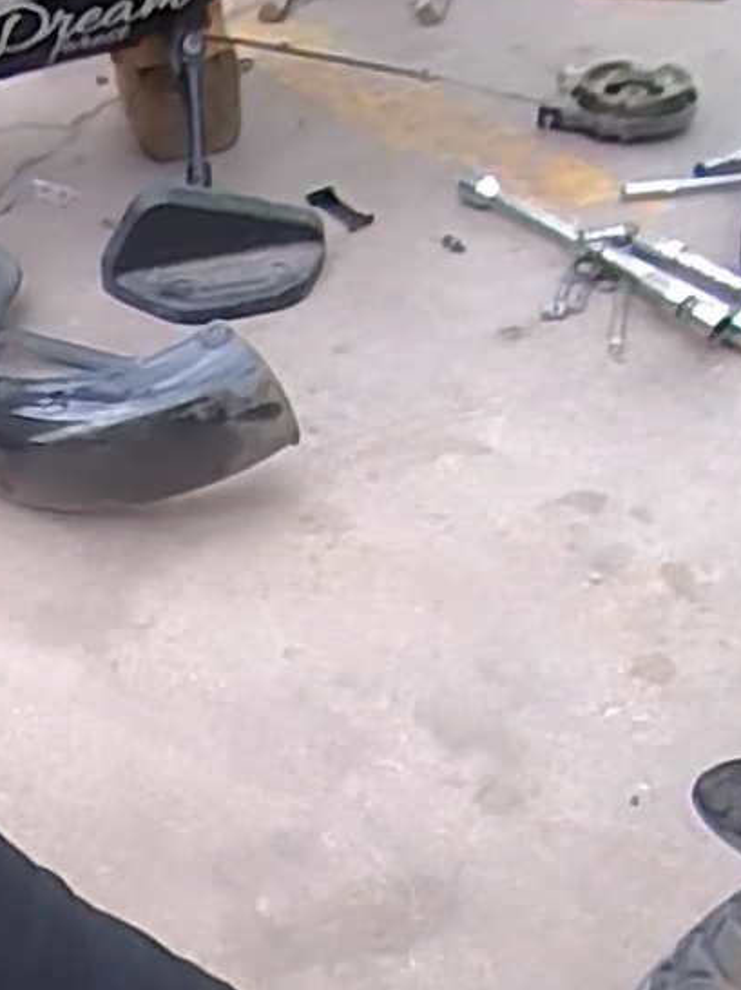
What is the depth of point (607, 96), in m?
1.105
